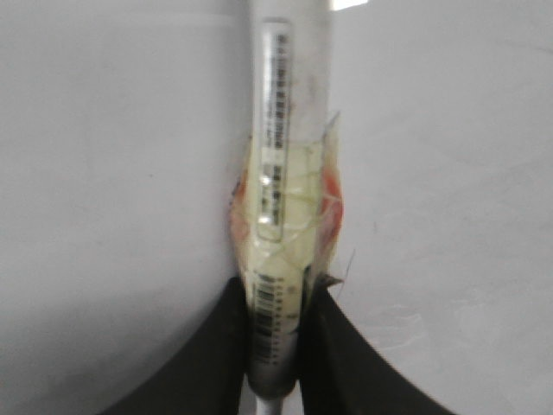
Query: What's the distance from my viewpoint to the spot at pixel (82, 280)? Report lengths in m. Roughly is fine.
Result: approximately 0.11 metres
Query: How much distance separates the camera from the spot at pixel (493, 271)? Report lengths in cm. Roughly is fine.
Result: approximately 13 centimetres
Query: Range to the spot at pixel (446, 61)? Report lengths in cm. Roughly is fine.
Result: approximately 11 centimetres
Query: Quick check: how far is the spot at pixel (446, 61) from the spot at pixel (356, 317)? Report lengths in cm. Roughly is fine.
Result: approximately 8 centimetres
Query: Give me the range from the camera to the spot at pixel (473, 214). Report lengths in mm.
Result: approximately 125 millimetres
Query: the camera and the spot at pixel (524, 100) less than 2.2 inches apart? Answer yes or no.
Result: no
